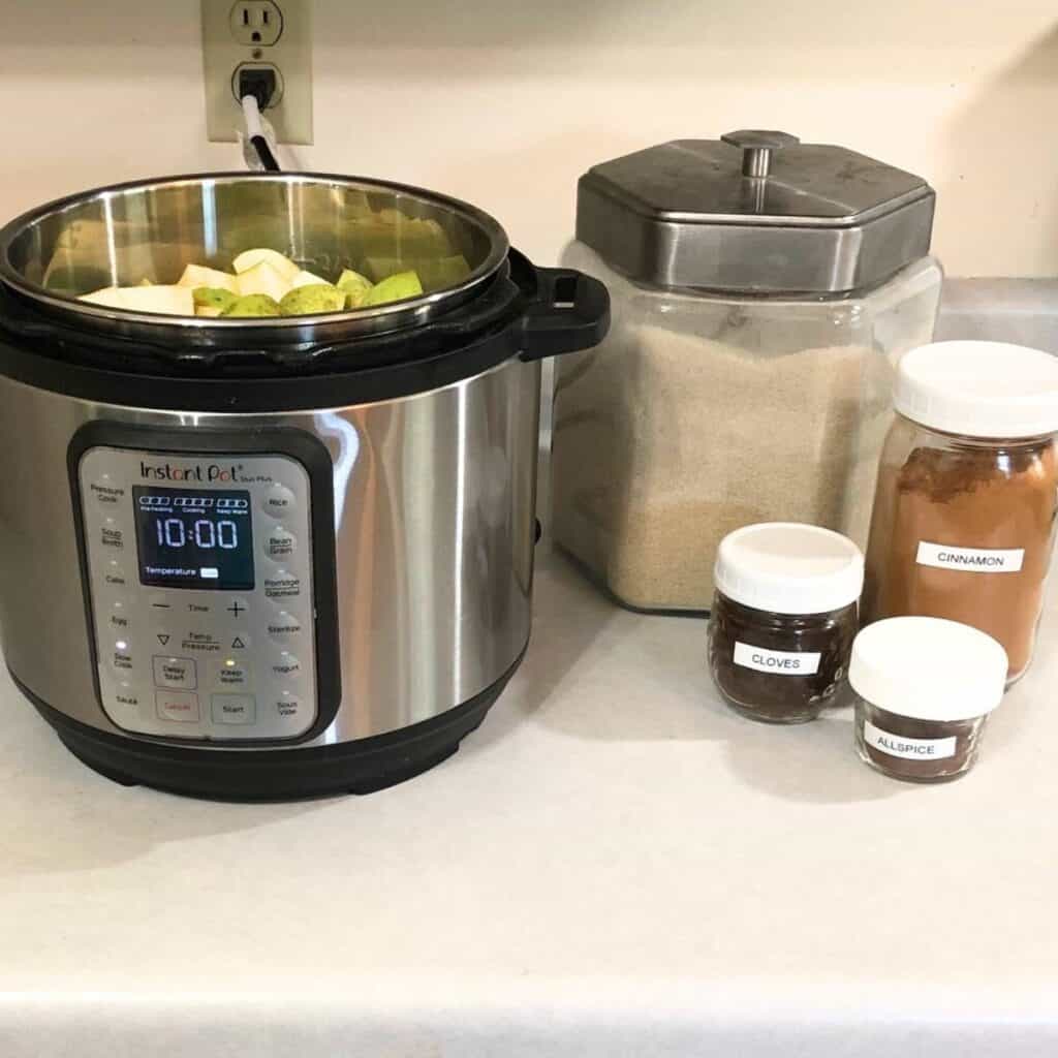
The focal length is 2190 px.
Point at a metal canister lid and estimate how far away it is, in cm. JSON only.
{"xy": [754, 216], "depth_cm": 111.2}
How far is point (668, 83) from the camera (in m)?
1.330
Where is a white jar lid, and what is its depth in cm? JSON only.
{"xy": [929, 667], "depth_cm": 106.1}
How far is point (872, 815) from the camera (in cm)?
105.7
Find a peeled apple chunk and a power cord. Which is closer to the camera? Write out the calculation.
Peeled apple chunk: pixel (267, 258), depth ≈ 114.1 cm
Power cord: pixel (253, 107), depth ≈ 130.5 cm
Comparison: 114.1 < 130.5
Closer to the camera: peeled apple chunk
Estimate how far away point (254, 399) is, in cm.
94.8
